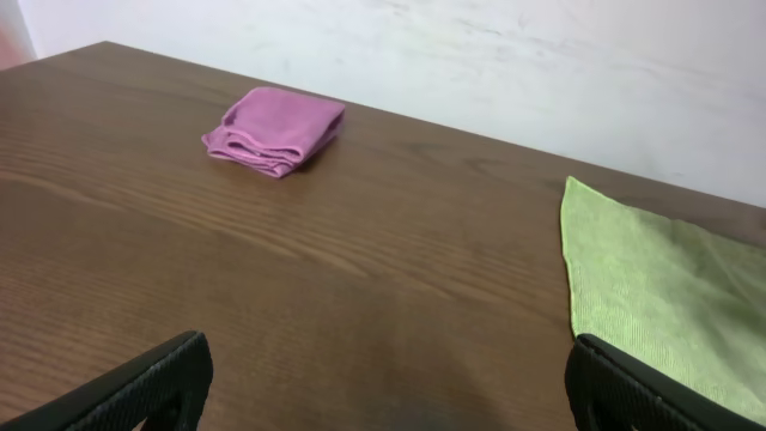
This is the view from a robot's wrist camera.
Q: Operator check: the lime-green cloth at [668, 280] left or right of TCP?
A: right
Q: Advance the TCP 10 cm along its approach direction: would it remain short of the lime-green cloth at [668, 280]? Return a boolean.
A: true
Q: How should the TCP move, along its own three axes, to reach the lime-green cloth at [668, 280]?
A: 29.8 cm to the right; 16.7 cm down; 26.5 cm forward
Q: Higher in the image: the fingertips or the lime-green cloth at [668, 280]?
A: the lime-green cloth at [668, 280]
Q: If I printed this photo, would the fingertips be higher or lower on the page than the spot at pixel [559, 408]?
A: higher
